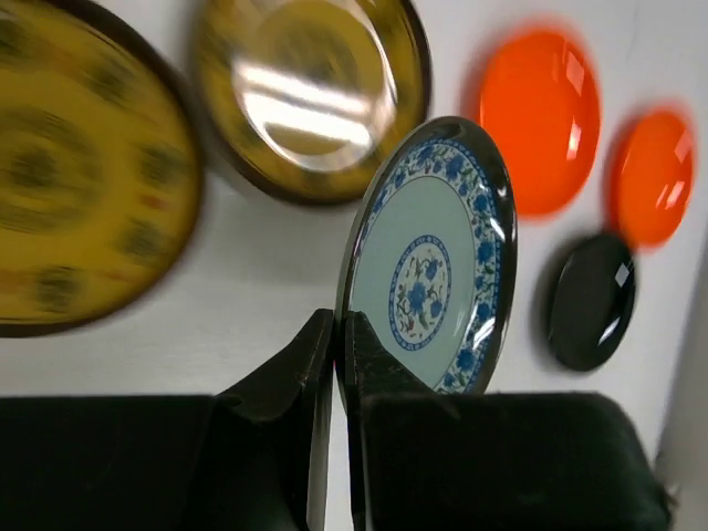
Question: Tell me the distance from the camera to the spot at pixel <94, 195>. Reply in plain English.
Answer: Around 21.4 centimetres.

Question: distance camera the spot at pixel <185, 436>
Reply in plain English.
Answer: Approximately 3.2 centimetres.

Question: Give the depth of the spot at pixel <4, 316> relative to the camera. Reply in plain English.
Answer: Its depth is about 19.9 centimetres.

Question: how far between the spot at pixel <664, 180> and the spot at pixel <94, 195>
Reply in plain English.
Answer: I'd say 56.2 centimetres.

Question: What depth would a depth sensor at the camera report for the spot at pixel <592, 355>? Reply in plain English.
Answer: About 46.5 centimetres from the camera.

